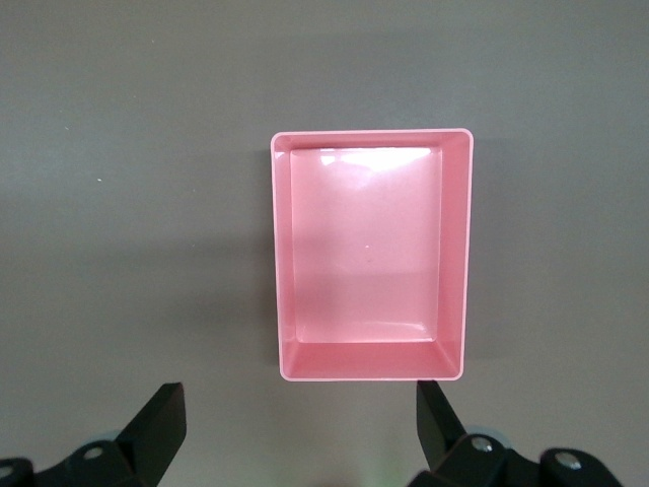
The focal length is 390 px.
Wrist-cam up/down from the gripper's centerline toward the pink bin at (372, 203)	up
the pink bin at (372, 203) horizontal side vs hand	right
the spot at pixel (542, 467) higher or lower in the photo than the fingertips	lower
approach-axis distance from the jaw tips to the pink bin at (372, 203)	418 mm
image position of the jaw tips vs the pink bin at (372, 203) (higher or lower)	lower
